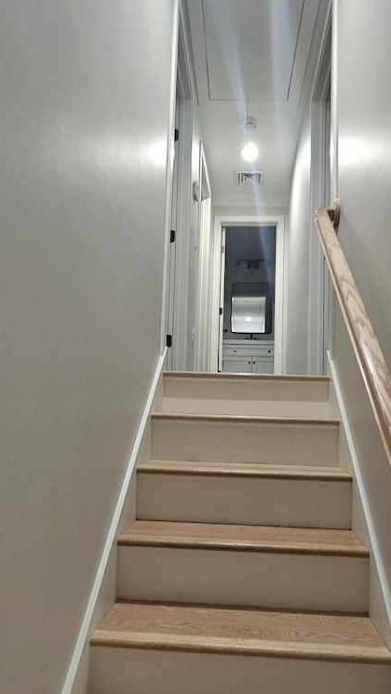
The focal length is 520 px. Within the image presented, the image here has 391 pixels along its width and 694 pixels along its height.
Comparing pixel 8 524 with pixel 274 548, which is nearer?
pixel 8 524

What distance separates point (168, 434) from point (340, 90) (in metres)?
1.71

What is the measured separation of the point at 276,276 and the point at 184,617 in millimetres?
4772

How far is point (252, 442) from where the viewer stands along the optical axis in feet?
6.86

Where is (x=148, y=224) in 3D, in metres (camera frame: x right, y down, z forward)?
(-0.18, -0.48, 2.13)

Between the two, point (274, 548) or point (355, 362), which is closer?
point (274, 548)

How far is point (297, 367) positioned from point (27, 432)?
367cm

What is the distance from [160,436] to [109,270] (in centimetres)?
85

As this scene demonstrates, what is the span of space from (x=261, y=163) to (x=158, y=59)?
292 cm

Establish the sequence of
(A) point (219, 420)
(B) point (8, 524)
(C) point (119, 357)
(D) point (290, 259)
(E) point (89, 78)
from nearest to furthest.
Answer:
(B) point (8, 524) < (E) point (89, 78) < (C) point (119, 357) < (A) point (219, 420) < (D) point (290, 259)

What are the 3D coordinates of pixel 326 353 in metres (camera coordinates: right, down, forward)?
(0.73, 0.04, 2.87)

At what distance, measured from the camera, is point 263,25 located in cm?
334

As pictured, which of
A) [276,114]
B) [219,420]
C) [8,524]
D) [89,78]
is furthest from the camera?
[276,114]

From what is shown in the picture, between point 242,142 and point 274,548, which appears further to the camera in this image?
point 242,142

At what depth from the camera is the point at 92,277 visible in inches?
54.9

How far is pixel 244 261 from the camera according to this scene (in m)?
7.86

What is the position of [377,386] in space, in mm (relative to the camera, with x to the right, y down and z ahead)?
(385, 85, 1071)

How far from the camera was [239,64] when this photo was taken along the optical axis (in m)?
3.69

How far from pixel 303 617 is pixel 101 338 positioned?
3.21 feet

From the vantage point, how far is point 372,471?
1.51 m

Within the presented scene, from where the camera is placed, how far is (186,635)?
1.28 meters

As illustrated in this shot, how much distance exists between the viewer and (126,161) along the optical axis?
1.74 m

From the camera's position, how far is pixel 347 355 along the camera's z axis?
6.71ft
